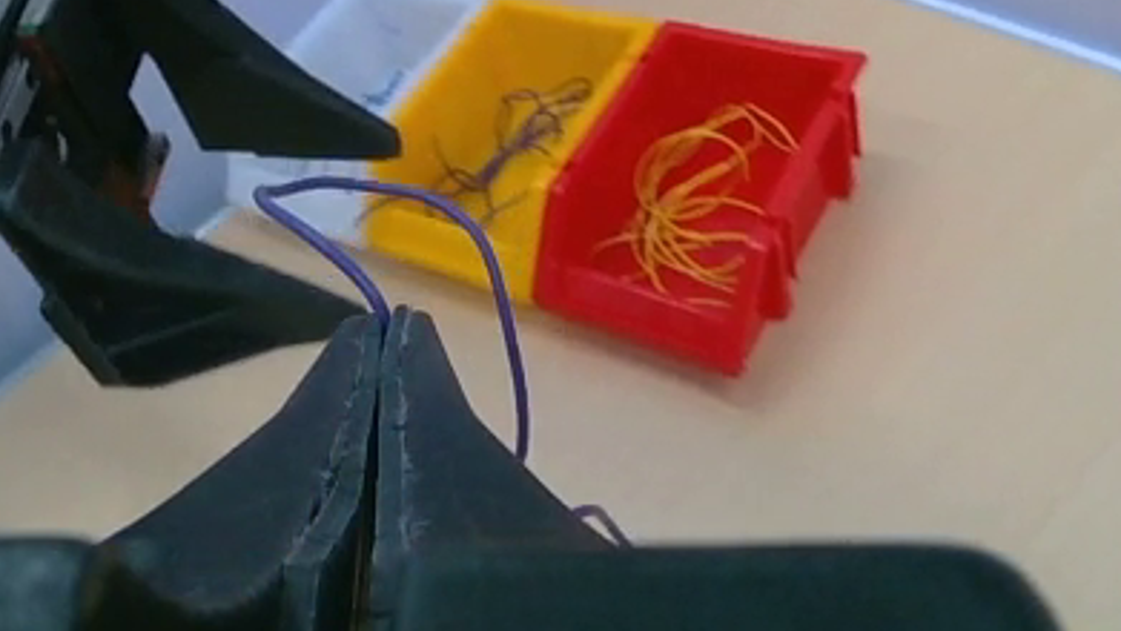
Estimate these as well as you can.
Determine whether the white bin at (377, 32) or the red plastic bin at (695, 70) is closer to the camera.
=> The red plastic bin.
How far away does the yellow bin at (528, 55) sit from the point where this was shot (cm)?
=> 73.5cm.
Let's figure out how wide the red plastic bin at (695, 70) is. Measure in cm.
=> 12.9cm.
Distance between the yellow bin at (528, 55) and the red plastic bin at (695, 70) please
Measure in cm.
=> 12.1cm.
